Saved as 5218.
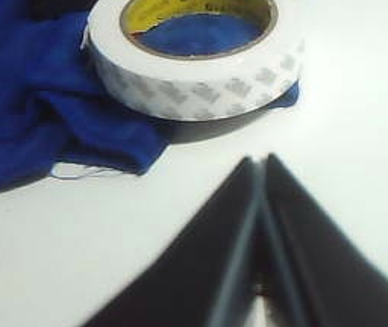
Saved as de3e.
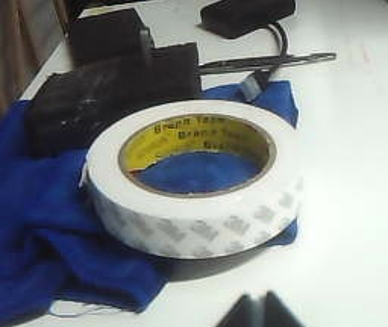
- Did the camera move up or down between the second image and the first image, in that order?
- Down.
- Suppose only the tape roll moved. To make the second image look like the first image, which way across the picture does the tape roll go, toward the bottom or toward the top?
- Toward the top.
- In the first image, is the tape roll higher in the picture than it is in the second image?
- Yes.
